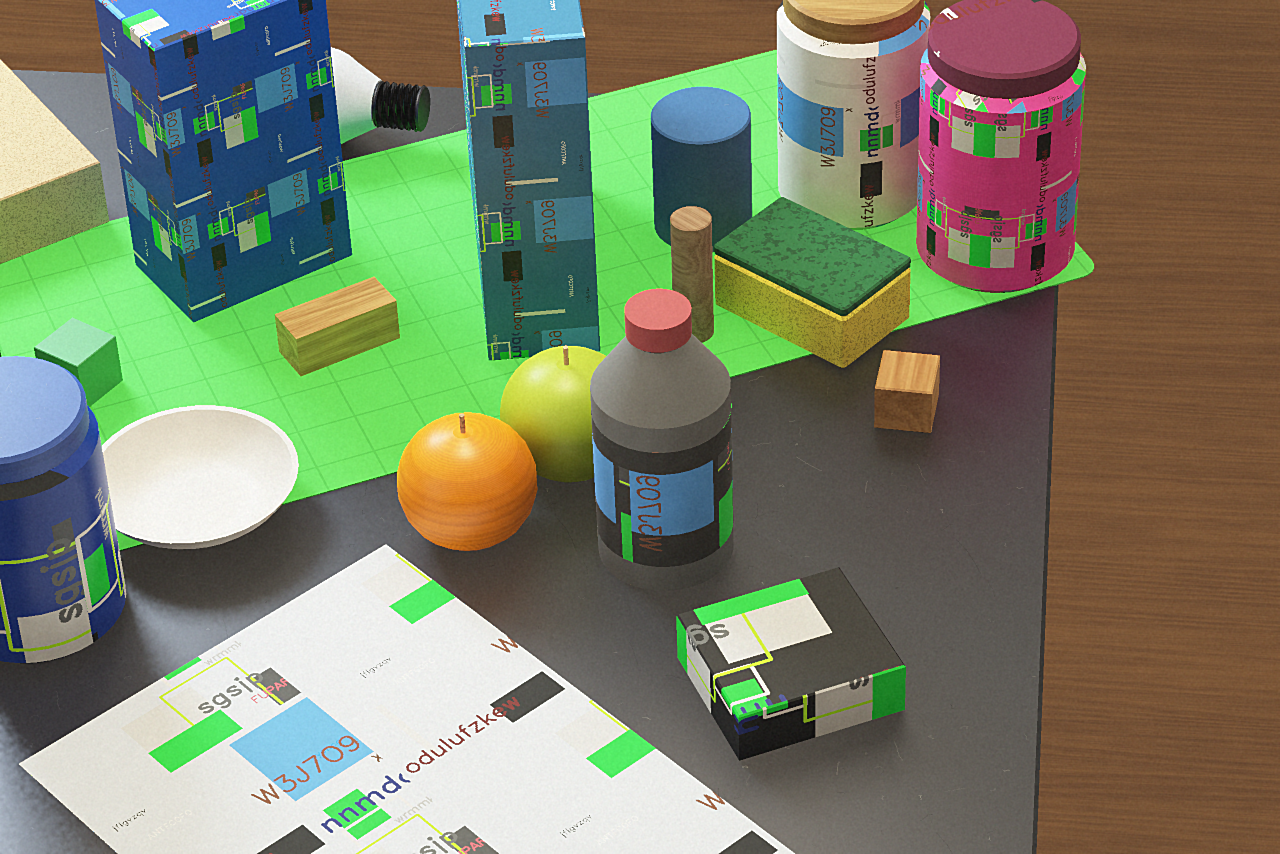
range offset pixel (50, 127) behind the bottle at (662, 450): 0.29 metres
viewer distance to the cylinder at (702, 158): 1.77 metres
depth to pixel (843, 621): 1.55 metres
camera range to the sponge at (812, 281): 1.73 metres
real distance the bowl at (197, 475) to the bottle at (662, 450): 0.26 metres
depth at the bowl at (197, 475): 1.68 metres
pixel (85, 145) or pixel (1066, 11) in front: pixel (85, 145)
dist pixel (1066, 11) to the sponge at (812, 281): 1.60 metres
